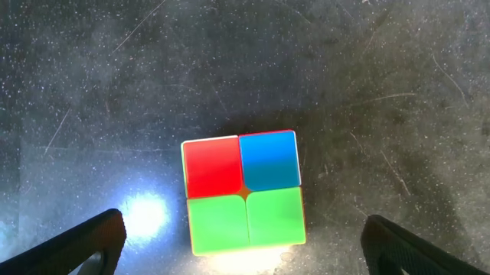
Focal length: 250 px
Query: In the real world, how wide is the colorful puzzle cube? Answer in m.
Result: It's about 0.049 m across.
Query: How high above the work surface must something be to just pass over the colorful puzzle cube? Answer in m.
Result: Its top is 0.051 m up.
